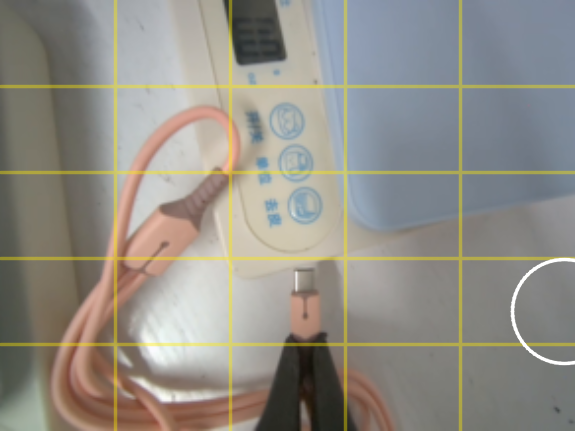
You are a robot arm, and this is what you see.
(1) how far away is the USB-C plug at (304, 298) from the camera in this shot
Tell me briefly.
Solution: About 8.5 centimeters.
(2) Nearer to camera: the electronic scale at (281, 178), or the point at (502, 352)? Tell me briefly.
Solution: The electronic scale at (281, 178) is closer.
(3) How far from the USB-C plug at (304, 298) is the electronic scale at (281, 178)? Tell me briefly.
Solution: My estimate is 4.2 centimeters.
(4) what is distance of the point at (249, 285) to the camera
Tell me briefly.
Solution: Close to 10.3 centimeters.
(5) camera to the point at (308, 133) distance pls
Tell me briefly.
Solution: Around 9.5 centimeters.
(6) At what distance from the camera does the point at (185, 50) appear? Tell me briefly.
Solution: Its depth is about 9.4 centimeters.
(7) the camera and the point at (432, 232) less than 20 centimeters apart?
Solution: Yes
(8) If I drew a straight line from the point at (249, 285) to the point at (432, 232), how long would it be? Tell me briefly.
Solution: Looks like 9.1 centimeters.
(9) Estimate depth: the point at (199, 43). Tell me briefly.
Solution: About 9.4 centimeters.
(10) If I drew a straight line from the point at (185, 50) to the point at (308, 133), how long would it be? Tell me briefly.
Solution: Straight line: 5.4 centimeters.
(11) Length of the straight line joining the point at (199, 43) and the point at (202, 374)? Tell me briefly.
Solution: Straight line: 12.1 centimeters.
